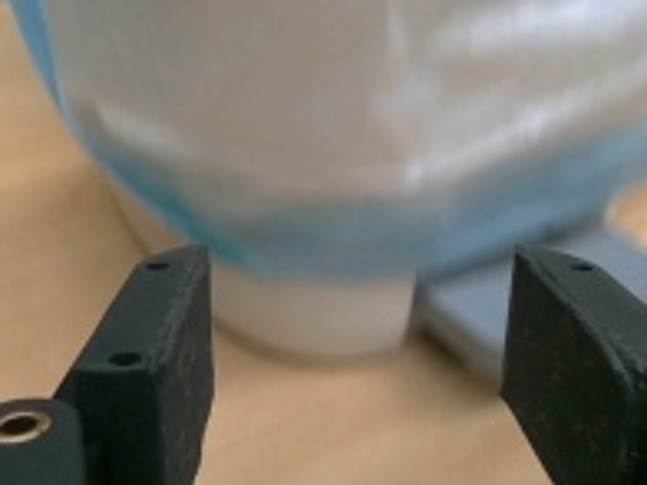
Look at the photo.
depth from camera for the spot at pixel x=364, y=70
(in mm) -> 136
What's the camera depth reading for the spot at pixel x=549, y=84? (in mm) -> 153
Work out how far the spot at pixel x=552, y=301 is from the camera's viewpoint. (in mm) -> 90
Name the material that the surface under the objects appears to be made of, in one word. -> Wood
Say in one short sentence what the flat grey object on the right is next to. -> The flat grey object is next to a white, rounded object.
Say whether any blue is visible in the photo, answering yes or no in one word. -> Yes
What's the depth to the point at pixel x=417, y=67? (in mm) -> 139
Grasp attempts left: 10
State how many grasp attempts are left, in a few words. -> 10 grasp attempts
